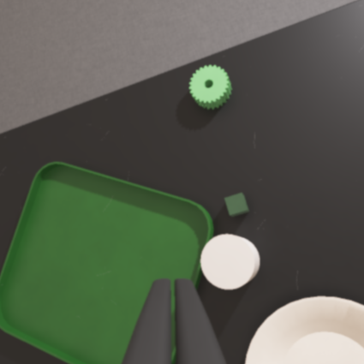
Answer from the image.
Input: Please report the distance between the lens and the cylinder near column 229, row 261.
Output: Maybe 0.372 m.
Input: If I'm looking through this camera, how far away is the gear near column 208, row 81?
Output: About 0.455 m from the camera.
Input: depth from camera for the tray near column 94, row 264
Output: 0.466 m from the camera.
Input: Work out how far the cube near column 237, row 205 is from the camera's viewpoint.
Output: That's 0.419 m.
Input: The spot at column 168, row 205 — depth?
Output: I'd estimate 0.455 m.
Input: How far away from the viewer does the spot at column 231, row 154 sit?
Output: 0.449 m or so.
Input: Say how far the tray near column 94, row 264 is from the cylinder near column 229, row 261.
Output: About 0.175 m apart.
